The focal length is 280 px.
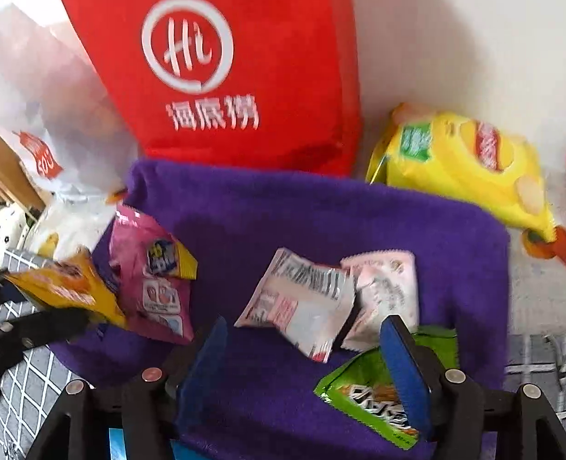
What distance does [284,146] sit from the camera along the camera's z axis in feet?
0.725

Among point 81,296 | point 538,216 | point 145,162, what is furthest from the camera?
point 145,162

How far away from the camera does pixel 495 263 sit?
6.18 inches

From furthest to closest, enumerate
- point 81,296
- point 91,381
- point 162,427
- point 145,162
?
1. point 145,162
2. point 91,381
3. point 81,296
4. point 162,427

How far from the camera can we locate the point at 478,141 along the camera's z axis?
0.206 m

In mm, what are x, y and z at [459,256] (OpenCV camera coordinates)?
(125, 17, 174)

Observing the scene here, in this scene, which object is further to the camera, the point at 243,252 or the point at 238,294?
the point at 243,252

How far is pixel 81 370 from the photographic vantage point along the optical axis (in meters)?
0.156

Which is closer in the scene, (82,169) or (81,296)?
(81,296)

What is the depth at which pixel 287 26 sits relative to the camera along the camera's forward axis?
13.9cm

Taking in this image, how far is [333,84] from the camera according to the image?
16.5 centimetres

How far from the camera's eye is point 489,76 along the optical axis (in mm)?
194

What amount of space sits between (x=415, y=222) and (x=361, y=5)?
0.202 metres

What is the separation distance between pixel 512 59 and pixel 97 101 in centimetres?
44.3

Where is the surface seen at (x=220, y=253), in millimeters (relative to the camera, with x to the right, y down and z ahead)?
(-52, 20, 233)

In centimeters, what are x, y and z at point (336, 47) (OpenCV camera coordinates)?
(2.9, -11.0, 14.2)

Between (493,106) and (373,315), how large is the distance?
0.839ft

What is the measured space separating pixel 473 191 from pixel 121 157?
0.374 meters

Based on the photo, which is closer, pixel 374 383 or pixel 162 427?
pixel 162 427

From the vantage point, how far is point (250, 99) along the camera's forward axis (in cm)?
19.5

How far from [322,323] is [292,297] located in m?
0.026

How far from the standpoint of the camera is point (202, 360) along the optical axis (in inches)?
3.38

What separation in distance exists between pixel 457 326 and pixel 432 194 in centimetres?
10.0
